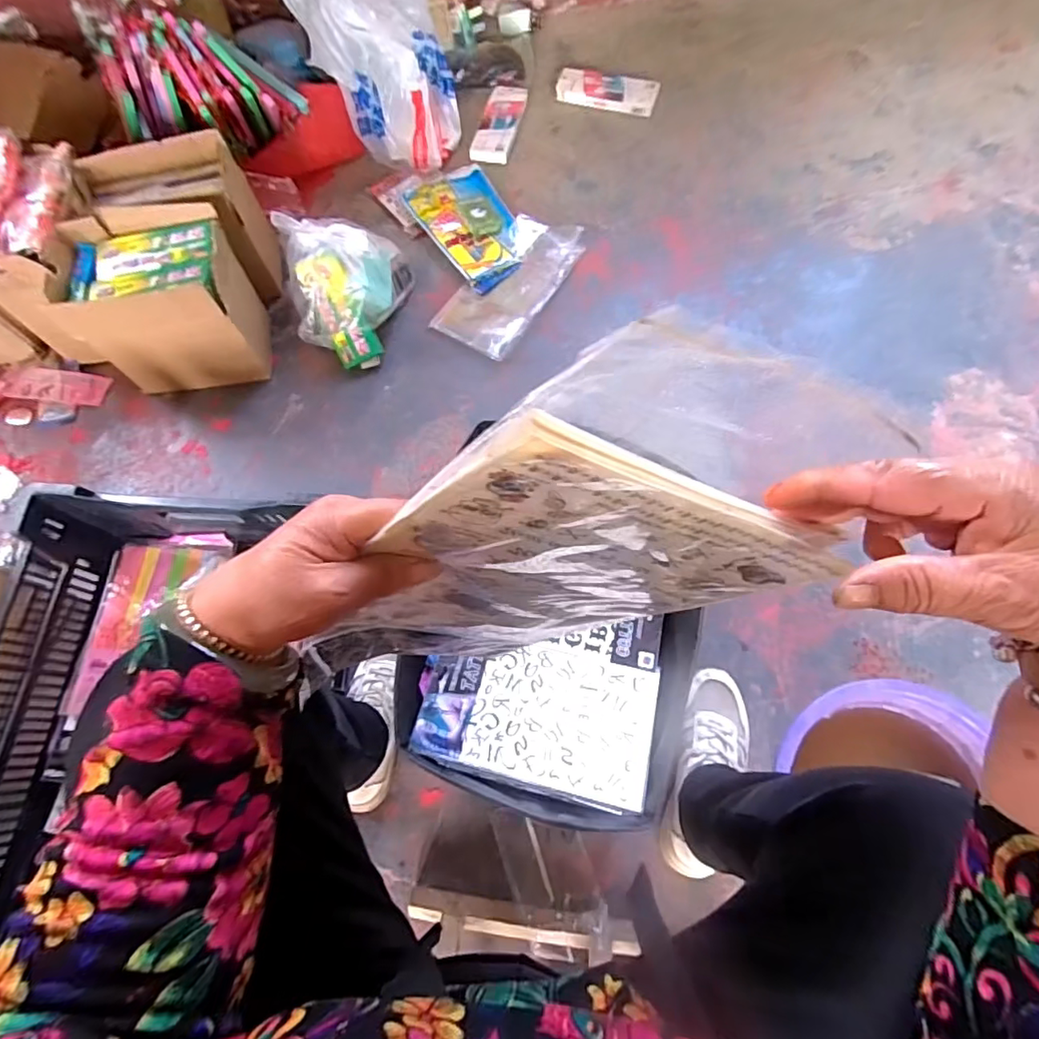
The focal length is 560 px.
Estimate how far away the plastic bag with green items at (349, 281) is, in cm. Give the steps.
Edge pixels: (344, 221), (344, 368)
Physical span ≈ 24.7 cm
Span in the image = 368 − 221 = 147 px
Depth = focal length × physical span ÷ span in the image = 560 × 24.7 ÷ 147 = 94.1 cm
